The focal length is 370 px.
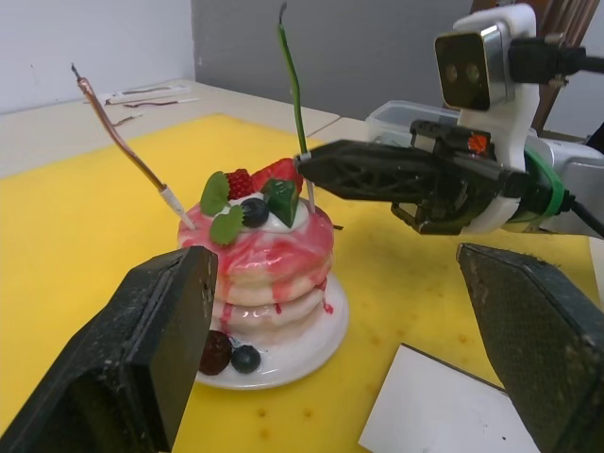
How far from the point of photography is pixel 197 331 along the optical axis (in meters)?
0.08

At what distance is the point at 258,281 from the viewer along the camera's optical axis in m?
0.17

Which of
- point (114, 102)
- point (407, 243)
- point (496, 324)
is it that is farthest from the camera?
point (114, 102)

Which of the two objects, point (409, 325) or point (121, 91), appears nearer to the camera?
point (409, 325)

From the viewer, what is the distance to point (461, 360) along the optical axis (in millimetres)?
203

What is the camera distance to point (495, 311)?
0.272 feet

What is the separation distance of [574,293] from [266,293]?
123mm

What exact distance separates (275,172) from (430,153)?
0.09 meters

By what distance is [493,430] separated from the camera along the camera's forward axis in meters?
0.17

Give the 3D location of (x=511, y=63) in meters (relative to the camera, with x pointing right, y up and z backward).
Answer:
(0.099, 0.079, -0.176)

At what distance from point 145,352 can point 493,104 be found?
19.3 cm

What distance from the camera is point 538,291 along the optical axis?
0.07 m

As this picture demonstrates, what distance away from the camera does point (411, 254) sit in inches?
11.31

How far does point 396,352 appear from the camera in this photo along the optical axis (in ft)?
0.68

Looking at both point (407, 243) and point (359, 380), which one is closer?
point (359, 380)

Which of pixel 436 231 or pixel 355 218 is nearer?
pixel 436 231

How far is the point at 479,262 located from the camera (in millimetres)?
91

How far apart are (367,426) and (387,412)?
1.3 cm

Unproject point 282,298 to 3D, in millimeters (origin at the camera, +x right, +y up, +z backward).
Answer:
(-10, -32, -172)

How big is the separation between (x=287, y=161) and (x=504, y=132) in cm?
11.4

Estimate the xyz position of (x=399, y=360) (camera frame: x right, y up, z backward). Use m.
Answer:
(0.052, -0.072, -0.202)

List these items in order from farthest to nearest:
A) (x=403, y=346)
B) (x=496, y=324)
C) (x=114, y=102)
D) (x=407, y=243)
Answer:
(x=114, y=102) → (x=407, y=243) → (x=403, y=346) → (x=496, y=324)

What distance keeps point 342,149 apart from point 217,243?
79mm
